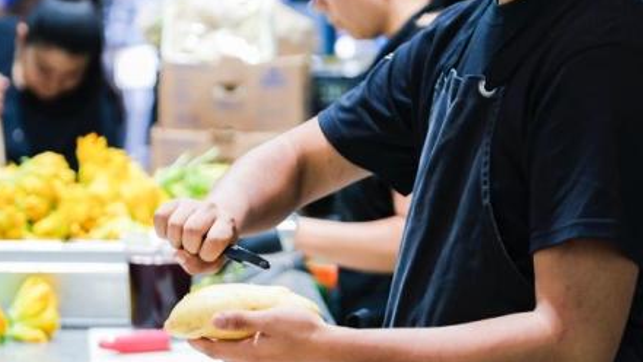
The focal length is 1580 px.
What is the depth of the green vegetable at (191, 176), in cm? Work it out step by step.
Opposite edges: (159, 186), (218, 150)
Real span ≈ 16.5 cm
Span in the image = √((218 - 159)² + (186 - 150)²) = 69 px
Depth = focal length × real span / span in the image = 1580 × 16.5 / 69 = 377.8 cm
